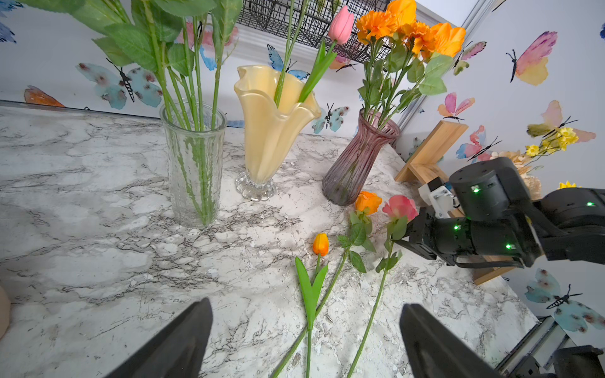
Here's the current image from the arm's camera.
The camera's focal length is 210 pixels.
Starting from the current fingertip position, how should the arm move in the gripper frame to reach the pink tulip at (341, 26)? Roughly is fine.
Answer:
The pink tulip at (341, 26) is 55 mm to the right, 154 mm up and 332 mm forward.
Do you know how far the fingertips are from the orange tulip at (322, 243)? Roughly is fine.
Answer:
Distance is 330 mm.
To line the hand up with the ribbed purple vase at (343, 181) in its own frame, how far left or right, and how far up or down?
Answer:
In the gripper frame, pointing the fingers straight at the ribbed purple vase at (343, 181) calls for a shift of 93 mm to the right and 122 mm down.
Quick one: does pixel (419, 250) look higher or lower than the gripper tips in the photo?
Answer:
Pixel (419, 250) is higher in the photo.
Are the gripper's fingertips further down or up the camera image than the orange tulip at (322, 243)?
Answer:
In the camera image, the gripper's fingertips appear further down.
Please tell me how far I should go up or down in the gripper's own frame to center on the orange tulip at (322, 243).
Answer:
The up/down move of the end effector in its own frame that lines it up with the orange tulip at (322, 243) is 186 mm down.
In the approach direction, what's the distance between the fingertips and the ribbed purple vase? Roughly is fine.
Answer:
405 mm.
